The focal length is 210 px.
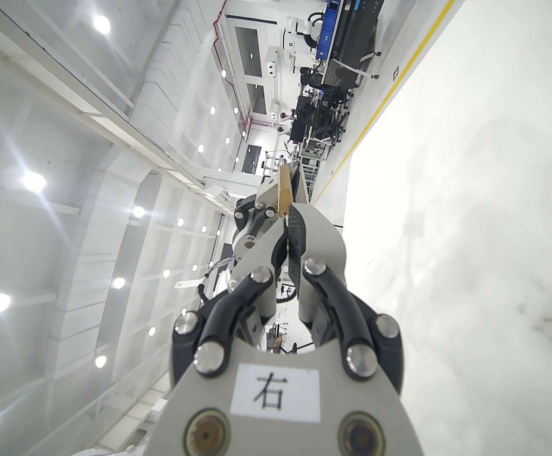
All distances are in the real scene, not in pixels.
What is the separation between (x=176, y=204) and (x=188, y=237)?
1.086 m

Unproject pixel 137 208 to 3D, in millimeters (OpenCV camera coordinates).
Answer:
(-2643, -150, 3771)

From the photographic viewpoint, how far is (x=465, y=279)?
19.3 cm

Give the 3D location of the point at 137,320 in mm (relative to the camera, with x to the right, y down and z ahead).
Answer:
(-2897, 2145, 4054)

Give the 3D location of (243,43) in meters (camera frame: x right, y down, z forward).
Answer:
(-0.919, -4.588, 5.273)

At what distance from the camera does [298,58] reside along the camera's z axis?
13.285 feet

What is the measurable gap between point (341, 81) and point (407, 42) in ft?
5.515

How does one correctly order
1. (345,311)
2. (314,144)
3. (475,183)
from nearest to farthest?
(345,311) < (475,183) < (314,144)

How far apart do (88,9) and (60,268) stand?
3.497m

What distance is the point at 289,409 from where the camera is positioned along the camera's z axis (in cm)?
4.7

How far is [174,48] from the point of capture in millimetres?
3634

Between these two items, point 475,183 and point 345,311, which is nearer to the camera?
point 345,311

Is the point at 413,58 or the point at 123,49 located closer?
the point at 413,58

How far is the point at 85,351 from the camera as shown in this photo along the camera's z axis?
2961 millimetres

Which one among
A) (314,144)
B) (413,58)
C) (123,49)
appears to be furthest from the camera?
(314,144)

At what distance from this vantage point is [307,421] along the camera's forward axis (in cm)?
4.5

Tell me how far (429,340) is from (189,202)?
19.068 feet

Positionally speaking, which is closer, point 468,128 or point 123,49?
point 468,128

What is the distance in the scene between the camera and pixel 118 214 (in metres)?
3.291

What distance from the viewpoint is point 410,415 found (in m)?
0.223

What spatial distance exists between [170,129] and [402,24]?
13.140 ft

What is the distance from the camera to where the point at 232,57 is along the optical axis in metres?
5.490

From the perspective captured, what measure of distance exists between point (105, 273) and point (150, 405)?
3.207m
